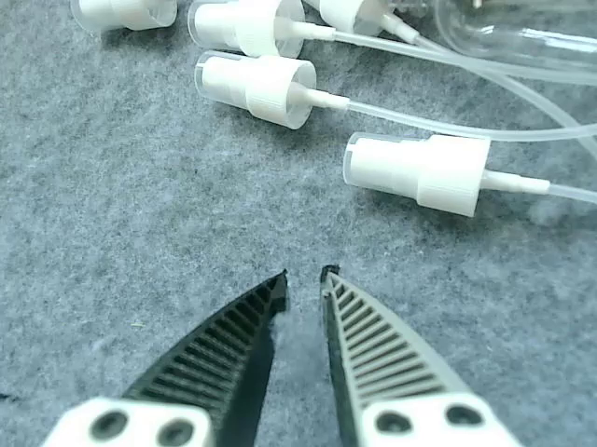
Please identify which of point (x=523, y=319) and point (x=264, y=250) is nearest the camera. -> Going with point (x=523, y=319).
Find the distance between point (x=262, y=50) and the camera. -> The depth is 14.6 centimeters.
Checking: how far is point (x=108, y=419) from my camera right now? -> Around 7.5 centimeters.
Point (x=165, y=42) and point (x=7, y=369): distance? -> About 15.6 centimeters apart.
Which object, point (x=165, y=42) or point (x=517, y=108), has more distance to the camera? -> Point (x=165, y=42) is the more distant one.
